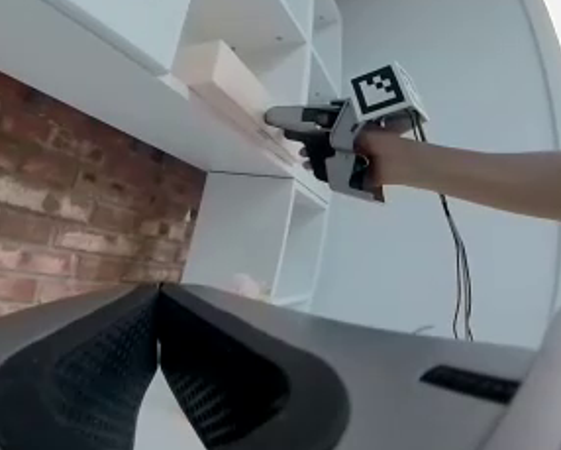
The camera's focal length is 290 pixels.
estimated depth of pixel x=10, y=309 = 15.9 inches.
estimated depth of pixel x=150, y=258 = 27.9 inches.
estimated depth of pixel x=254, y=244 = 25.5 inches.
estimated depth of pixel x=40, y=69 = 9.8 inches.
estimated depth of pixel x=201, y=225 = 27.7 inches.
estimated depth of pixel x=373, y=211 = 46.0 inches.
